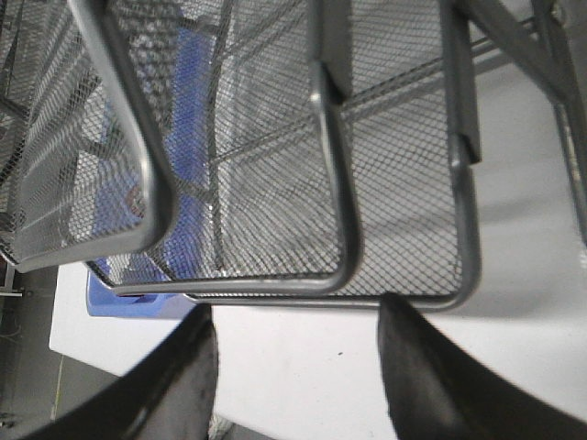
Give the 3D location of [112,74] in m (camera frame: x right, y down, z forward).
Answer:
(-0.031, -0.024, 0.080)

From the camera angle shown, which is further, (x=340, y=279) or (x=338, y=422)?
(x=338, y=422)

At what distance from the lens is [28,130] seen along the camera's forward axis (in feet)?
0.943

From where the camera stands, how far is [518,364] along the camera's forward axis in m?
0.189

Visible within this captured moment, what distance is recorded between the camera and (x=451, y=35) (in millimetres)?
148

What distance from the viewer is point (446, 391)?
0.070 m

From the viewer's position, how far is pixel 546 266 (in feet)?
0.612

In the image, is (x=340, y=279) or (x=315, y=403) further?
(x=315, y=403)

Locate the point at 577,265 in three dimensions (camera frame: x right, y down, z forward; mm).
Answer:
(112, 22, 178)

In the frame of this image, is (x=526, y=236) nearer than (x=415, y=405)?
No

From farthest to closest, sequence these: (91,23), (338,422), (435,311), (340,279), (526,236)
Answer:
(338,422) > (526,236) > (435,311) > (340,279) > (91,23)

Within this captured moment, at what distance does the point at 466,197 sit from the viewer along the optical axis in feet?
0.480

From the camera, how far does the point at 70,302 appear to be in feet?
2.312

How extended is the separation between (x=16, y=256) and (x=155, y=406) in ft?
0.781

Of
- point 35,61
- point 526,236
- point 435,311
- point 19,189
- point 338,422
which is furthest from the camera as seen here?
point 35,61

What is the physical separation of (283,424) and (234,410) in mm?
59

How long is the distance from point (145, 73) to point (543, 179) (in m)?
0.170

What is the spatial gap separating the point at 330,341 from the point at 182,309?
0.643ft

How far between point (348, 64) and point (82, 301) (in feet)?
2.154

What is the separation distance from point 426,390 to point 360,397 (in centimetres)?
19.0

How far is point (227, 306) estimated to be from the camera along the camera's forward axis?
0.373 meters

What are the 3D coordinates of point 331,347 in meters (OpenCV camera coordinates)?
(0.025, 0.084, 0.274)

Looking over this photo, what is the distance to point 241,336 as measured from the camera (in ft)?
1.147
